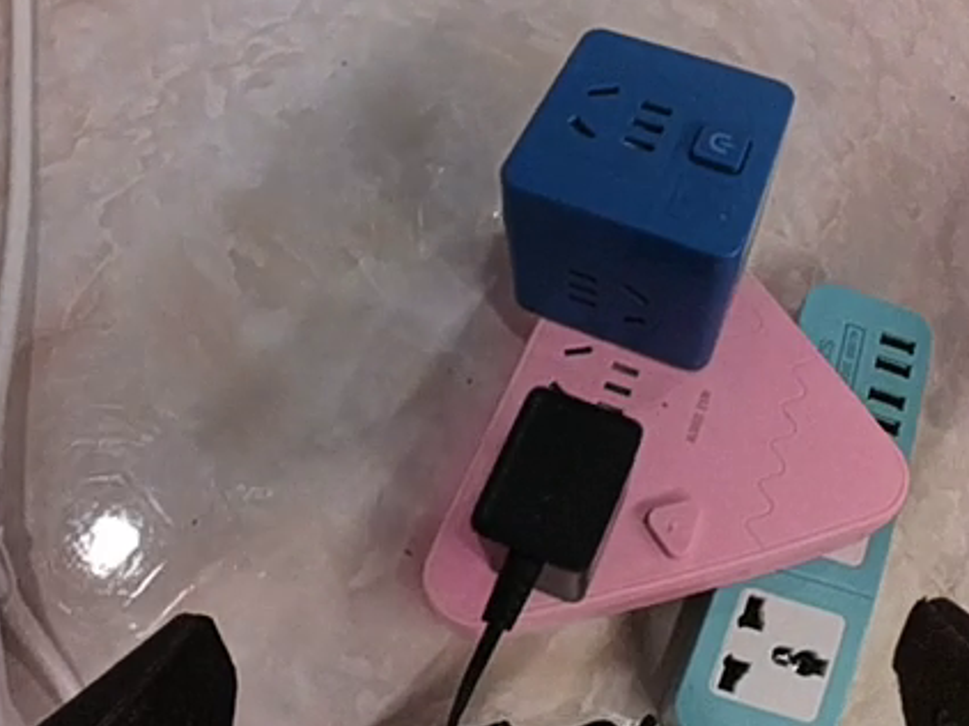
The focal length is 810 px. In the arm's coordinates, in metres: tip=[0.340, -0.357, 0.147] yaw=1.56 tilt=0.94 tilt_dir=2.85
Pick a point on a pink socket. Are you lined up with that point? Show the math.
Pink socket: at (756, 476)
Going straight down, the gripper lands at: (388, 629)
Error right in the picture ≈ 0.088 m
Error up in the picture ≈ 0.040 m
Picture right, in the arm's axes = (cos(yaw), sin(yaw)) = (cos(1.56), sin(1.56)) = (0.011, 1.000)
Picture up, in the arm's axes = (-sin(yaw), cos(yaw)) = (-1.000, 0.011)
Move = error right × picture right + error up × picture up = 0.088 × (0.011, 1.000) + 0.040 × (-1.000, 0.011) = (-0.039, 0.088) m
Target = tip + move = (0.340, -0.357) + (-0.039, 0.088) = (0.301, -0.269) m
Distance to move = √((-0.039)² + 0.088²) = 0.096 m
Lined up (within 0.02 m)? 0.096 ≥ 0.02, so no
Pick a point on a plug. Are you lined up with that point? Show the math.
Plug: at (554, 483)
Going straight down, the gripper lands at: (388, 629)
Error right in the picture ≈ 0.020 m
Error up in the picture ≈ 0.032 m
Picture right, in the arm's axes = (cos(yaw), sin(yaw)) = (cos(1.56), sin(1.56)) = (0.011, 1.000)
Picture up, in the arm's axes = (-sin(yaw), cos(yaw)) = (-1.000, 0.011)
Move = error right × picture right + error up × picture up = 0.020 × (0.011, 1.000) + 0.032 × (-1.000, 0.011) = (-0.032, 0.020) m
Target = tip + move = (0.340, -0.357) + (-0.032, 0.020) = (0.308, -0.337) m
Distance to move = √((-0.032)² + 0.020²) = 0.038 m
Lined up (within 0.02 m)? 0.038 ≥ 0.02, so no
